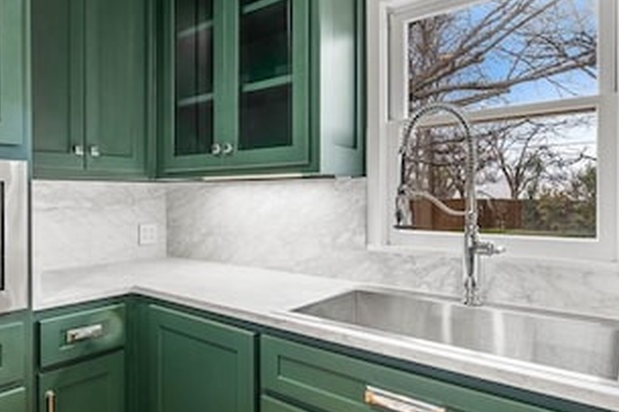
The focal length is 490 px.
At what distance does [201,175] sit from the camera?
2041 millimetres

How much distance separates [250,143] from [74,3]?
3.06ft

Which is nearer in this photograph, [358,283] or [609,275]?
[609,275]

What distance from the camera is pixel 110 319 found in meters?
1.75

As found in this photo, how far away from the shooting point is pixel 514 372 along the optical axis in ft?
3.49

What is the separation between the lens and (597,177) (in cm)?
161

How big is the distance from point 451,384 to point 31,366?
1259 millimetres

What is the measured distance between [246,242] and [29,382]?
3.68ft

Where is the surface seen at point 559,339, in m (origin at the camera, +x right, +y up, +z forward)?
(0.71, -0.39, 1.54)

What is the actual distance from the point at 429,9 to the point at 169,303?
1446mm

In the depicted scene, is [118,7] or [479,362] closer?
[479,362]

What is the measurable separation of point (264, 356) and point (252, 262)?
894 millimetres

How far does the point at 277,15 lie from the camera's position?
182 cm

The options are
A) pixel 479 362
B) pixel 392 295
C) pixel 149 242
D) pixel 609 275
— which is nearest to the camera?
pixel 479 362

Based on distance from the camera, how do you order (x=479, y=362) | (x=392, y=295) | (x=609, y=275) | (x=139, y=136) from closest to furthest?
1. (x=479, y=362)
2. (x=609, y=275)
3. (x=392, y=295)
4. (x=139, y=136)

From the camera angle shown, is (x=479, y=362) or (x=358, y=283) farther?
(x=358, y=283)

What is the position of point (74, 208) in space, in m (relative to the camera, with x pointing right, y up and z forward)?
(-1.15, -0.01, 2.26)

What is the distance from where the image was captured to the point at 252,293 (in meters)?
1.76

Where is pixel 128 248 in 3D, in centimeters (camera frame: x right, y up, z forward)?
(-97, -22, 251)

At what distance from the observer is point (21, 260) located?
1440 millimetres

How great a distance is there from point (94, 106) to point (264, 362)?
1290 millimetres

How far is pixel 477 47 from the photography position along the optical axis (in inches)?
72.4

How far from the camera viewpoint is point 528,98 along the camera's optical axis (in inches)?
68.2
